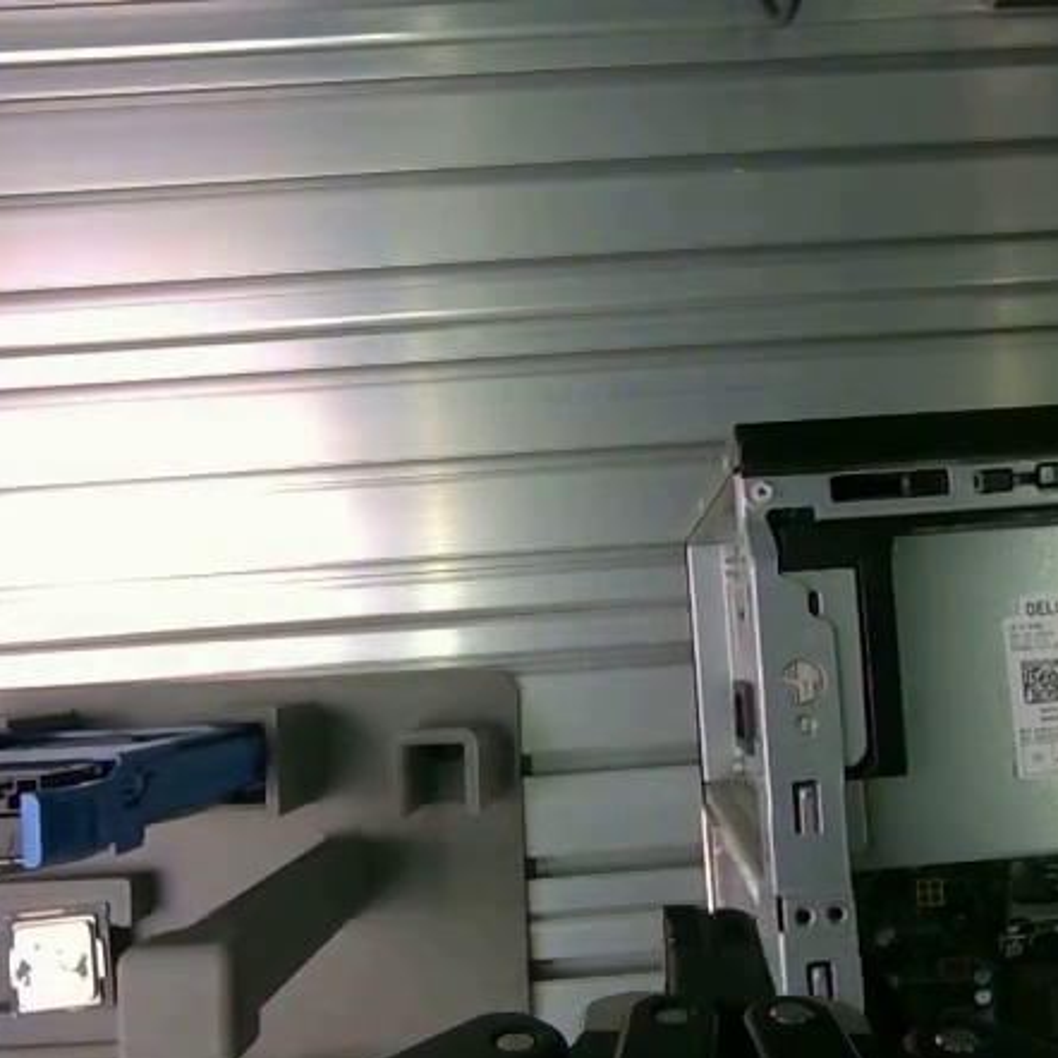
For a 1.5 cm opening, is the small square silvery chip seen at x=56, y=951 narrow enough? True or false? false
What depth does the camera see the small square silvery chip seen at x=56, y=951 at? The depth of the small square silvery chip seen at x=56, y=951 is 13.4 in.
